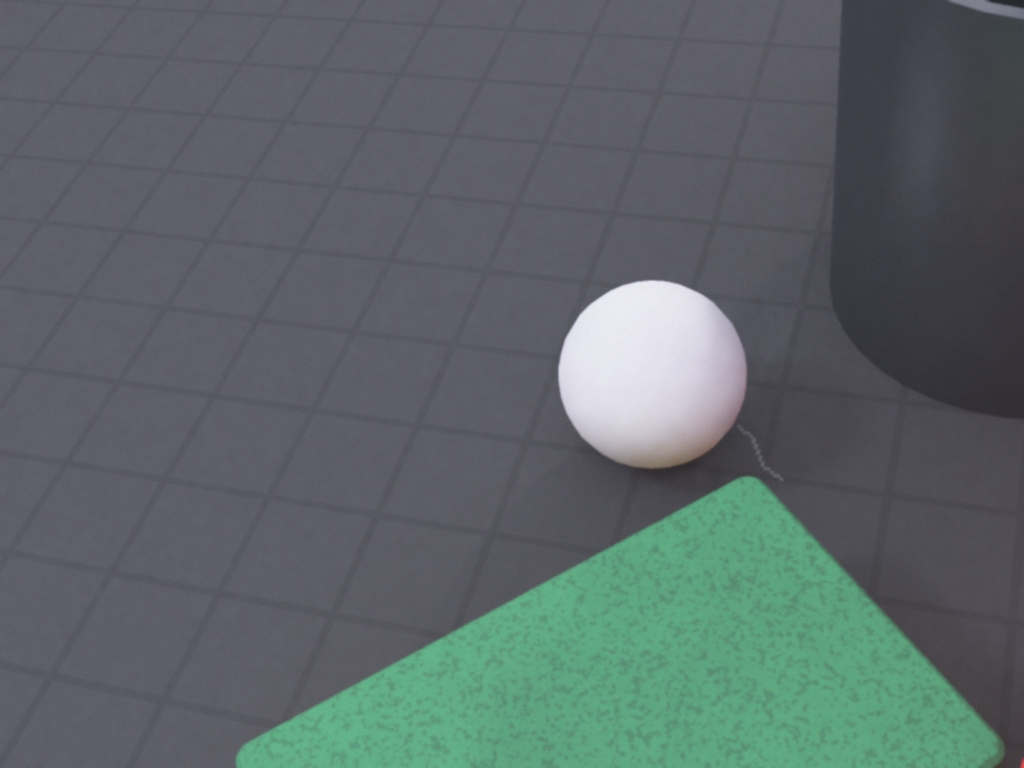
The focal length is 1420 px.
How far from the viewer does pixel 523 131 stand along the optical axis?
1.315ft

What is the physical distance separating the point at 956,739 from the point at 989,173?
10.5 centimetres

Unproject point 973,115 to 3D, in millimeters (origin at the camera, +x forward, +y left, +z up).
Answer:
(258, -84, 49)

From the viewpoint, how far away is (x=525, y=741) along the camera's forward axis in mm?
235

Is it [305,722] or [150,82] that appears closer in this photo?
[305,722]

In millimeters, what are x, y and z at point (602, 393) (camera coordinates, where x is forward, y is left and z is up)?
(288, -18, -2)

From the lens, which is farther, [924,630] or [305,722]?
[924,630]

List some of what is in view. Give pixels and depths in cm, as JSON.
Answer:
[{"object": "ball", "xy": [652, 374], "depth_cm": 28.3}]

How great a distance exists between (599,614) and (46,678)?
0.122 metres

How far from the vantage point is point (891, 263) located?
0.298m

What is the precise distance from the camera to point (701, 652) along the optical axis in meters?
0.242

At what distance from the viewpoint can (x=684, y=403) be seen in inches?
11.21

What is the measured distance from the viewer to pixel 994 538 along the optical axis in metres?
0.287

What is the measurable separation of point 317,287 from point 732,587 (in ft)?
0.521

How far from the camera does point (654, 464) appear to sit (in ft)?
0.973

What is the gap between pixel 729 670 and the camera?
0.784 feet
